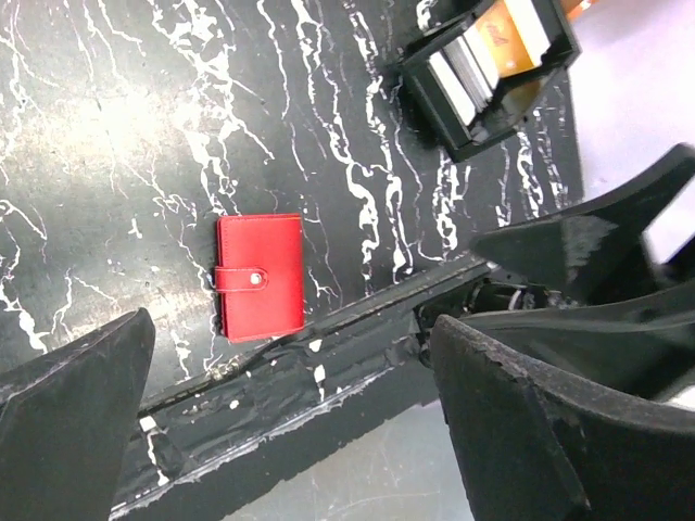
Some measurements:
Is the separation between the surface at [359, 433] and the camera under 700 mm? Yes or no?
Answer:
Yes.
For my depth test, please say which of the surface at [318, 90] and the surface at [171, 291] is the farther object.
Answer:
surface at [318, 90]
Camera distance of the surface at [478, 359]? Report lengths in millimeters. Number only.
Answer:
114
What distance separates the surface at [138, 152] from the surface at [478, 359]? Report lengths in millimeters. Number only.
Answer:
319
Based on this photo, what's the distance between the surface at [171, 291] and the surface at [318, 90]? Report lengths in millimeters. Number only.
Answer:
227
